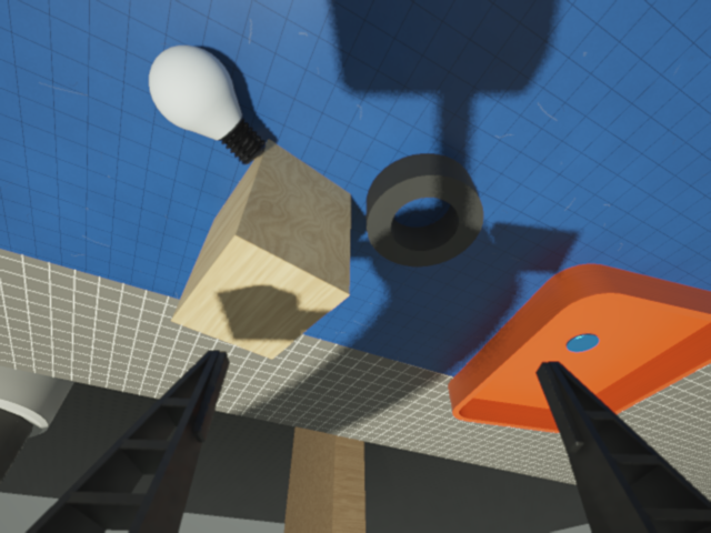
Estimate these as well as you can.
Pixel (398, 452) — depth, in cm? 252.9 centimeters.
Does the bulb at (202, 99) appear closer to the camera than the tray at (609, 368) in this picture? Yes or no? Yes.
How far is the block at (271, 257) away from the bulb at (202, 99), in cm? 5.9 centimeters.
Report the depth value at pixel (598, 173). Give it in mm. 178 millimeters.
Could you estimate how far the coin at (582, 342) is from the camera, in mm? 270 millimeters.
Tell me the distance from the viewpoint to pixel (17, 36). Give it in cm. 13.7 centimeters.
